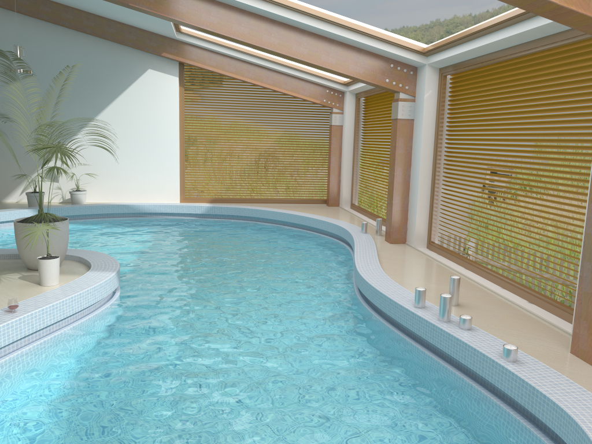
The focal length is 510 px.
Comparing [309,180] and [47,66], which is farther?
[309,180]

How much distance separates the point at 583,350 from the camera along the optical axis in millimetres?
4383

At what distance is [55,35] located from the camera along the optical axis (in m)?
12.5

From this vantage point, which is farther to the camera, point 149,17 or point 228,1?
point 149,17

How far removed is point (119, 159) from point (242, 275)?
7.09 m

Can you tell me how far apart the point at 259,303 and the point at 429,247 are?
360cm

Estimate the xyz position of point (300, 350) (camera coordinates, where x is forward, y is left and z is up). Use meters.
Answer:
(5.07, -0.05, -1.27)

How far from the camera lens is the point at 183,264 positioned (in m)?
8.30

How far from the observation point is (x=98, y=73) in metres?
12.8

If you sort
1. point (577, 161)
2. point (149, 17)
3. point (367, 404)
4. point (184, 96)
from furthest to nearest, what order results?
point (184, 96)
point (149, 17)
point (577, 161)
point (367, 404)

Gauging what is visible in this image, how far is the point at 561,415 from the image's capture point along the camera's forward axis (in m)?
3.43

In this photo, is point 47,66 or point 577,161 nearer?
point 577,161

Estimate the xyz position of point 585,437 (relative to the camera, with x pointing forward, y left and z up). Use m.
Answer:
(3.14, -1.77, -1.32)

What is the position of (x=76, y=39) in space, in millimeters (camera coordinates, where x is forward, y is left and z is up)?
(12629, 5404, 4493)

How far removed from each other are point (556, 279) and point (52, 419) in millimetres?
14113

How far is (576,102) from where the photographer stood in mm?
5584

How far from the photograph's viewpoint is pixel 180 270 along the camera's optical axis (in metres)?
7.94

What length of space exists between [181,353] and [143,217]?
8.48m

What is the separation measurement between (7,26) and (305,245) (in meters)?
9.12

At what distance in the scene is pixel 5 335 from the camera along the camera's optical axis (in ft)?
15.2

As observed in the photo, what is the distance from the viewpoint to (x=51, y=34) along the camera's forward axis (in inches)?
493

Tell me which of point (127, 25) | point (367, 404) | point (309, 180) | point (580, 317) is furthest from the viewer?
point (309, 180)

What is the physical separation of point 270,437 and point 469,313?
9.45 feet
